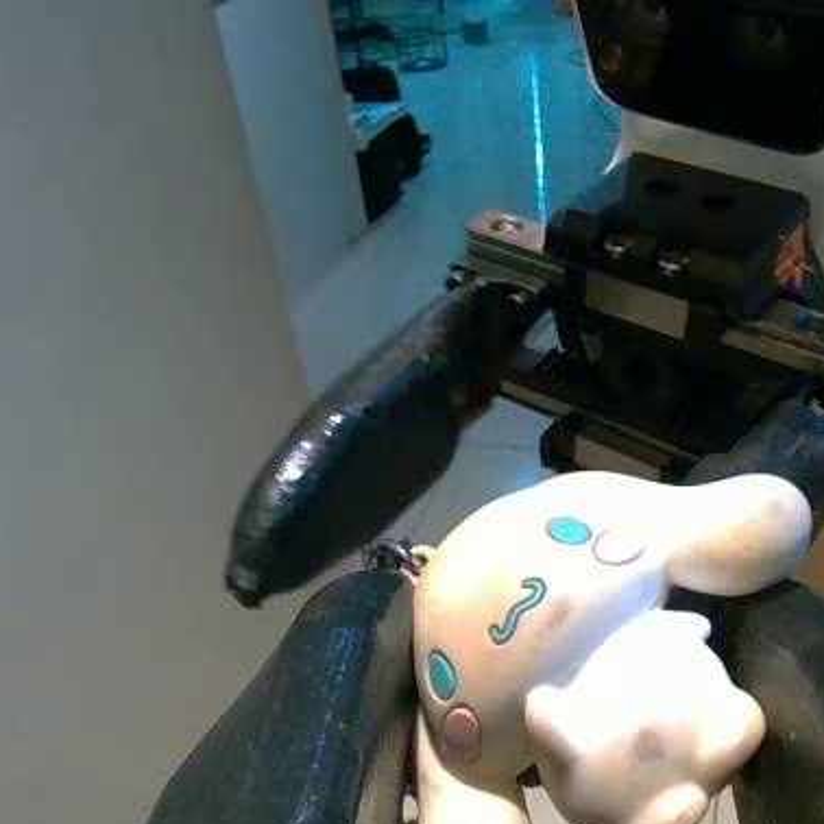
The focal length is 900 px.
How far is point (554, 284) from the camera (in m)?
0.155
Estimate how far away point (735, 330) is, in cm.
14.3
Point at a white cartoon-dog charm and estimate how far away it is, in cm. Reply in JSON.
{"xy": [552, 659], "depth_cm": 8.2}
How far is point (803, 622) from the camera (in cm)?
8.1
